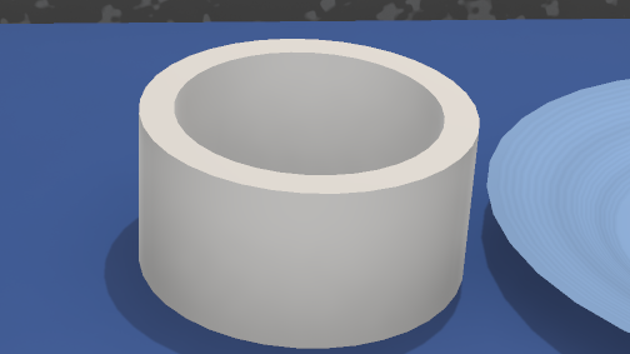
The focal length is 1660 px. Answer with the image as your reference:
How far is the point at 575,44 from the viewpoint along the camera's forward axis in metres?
0.633

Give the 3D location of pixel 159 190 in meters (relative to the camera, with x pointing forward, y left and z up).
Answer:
(0.450, 0.042, -0.004)

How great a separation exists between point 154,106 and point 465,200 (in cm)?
9.0

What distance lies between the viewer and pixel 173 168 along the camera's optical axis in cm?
44.1

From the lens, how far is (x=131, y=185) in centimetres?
52.1

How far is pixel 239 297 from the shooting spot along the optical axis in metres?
0.445

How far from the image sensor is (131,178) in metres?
0.526

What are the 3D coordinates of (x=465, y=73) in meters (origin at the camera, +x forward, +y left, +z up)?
(0.606, -0.055, 0.038)

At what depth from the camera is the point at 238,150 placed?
1.673ft

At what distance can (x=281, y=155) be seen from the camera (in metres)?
0.517

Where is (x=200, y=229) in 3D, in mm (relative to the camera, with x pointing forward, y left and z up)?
(442, 30, -14)

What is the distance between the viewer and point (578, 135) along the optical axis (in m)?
0.539

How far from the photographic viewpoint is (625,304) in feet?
1.483
